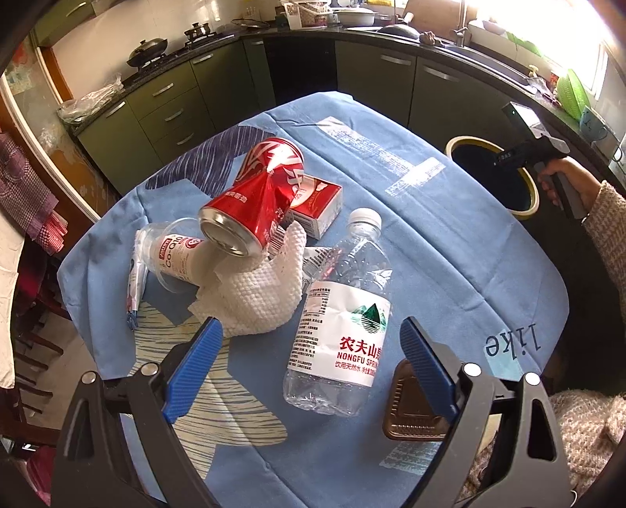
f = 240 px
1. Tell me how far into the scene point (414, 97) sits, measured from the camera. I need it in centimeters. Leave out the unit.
68.3
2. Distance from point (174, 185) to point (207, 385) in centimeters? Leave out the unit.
29.3
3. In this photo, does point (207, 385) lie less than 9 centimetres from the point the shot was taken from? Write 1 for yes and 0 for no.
0
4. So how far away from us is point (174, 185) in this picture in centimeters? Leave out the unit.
32.2
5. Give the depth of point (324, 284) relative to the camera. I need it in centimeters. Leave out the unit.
17.3
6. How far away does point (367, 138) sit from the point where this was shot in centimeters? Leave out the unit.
34.0
